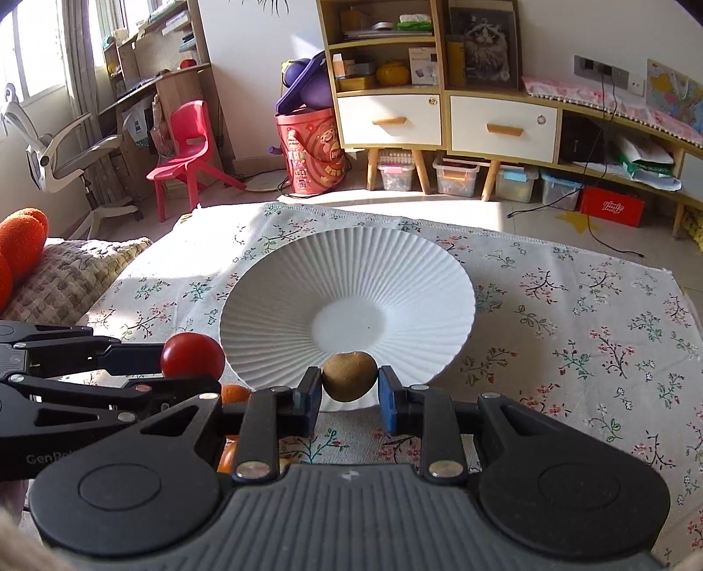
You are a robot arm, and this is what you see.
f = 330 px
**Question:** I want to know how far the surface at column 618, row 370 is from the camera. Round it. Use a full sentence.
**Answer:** The camera sees the surface at column 618, row 370 at a depth of 8 inches.

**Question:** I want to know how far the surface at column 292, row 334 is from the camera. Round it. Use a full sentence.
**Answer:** The camera sees the surface at column 292, row 334 at a depth of 11 inches.

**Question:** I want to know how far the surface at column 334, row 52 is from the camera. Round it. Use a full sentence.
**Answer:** The camera sees the surface at column 334, row 52 at a depth of 35 inches.

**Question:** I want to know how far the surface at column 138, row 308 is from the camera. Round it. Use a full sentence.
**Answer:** The camera sees the surface at column 138, row 308 at a depth of 14 inches.

